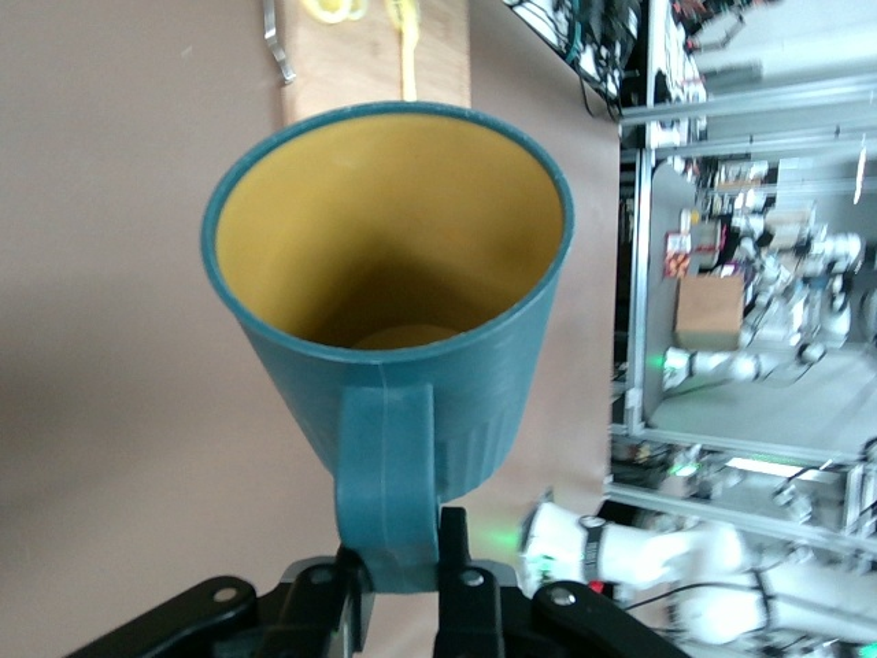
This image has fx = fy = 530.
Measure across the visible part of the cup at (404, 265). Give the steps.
True size ≈ 10.1 cm
Endpoints: (328, 113), (502, 458)
Apparent size = √((502 - 328)² + (458 - 113)²) = 386 px
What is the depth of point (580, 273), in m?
1.304
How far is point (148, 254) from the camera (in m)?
0.365
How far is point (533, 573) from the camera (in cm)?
109.8
